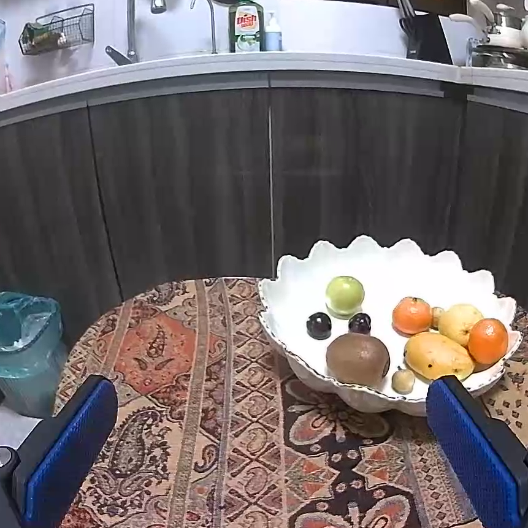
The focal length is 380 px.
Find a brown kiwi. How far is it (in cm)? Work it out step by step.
Pixel: (357, 357)
Endpoints: (325, 353), (389, 364)
Size in pixels = sqrt((389 - 325)^2 + (364 - 353)^2) = 65 px
Actual size ≈ 6.1 cm
Depth = focal length * actual size / size in pixels = 380 * 6.1 / 65 = 35.7 cm
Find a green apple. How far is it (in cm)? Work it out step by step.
Pixel: (344, 295)
Endpoints: (344, 276), (344, 319)
Size in pixels = 319 - 276 = 43 px
Actual size ≈ 5.2 cm
Depth = focal length * actual size / size in pixels = 380 * 5.2 / 43 = 46.0 cm
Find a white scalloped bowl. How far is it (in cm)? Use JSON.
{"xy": [405, 261], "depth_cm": 48.7}
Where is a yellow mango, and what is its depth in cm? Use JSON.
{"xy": [437, 357], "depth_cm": 33.5}
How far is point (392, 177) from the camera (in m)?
0.82
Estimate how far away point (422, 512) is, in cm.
23.0
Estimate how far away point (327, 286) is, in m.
0.45
